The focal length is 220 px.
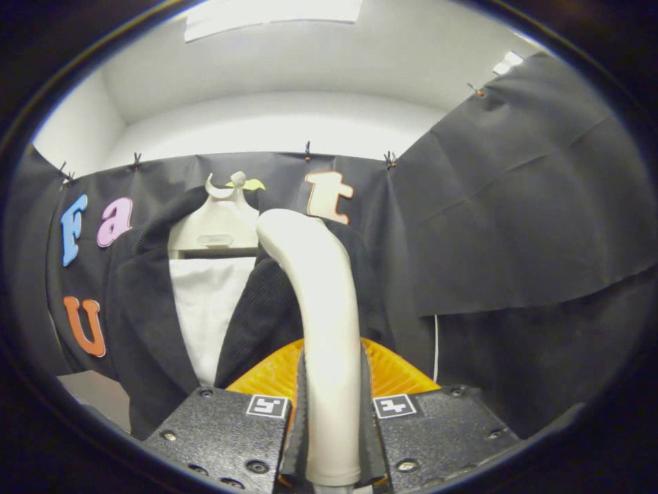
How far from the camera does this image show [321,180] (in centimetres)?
87.1

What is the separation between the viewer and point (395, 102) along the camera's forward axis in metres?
1.454

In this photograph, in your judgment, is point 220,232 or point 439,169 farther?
point 439,169

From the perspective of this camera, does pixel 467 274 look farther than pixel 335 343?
Yes

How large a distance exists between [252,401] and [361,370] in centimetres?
5.8

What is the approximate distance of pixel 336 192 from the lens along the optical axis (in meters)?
0.873

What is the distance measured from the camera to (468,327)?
57.4 centimetres

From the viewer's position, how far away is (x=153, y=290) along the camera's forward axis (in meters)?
0.198

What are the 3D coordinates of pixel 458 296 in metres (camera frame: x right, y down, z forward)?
(0.382, 0.168, 0.558)

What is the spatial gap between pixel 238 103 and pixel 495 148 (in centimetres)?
171.7

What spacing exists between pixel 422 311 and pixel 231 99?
2.077m

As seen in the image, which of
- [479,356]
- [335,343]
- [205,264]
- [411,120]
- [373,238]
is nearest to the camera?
[335,343]

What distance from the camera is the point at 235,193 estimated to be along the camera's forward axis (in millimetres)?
293

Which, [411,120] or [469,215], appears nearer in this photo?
[469,215]

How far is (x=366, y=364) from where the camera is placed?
0.323ft

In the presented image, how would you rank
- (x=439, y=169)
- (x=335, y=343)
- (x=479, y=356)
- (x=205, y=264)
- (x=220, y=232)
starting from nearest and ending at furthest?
(x=335, y=343)
(x=205, y=264)
(x=220, y=232)
(x=479, y=356)
(x=439, y=169)

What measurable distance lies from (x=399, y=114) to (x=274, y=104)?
974 mm

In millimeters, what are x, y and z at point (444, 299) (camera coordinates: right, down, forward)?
(362, 189, 610)

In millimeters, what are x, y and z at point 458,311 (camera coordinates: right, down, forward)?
(385, 220, 547)

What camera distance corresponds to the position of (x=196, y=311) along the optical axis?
0.208m

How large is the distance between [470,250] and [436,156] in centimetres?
40.7

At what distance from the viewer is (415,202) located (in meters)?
0.802

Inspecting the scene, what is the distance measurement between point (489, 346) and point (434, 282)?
32.2cm
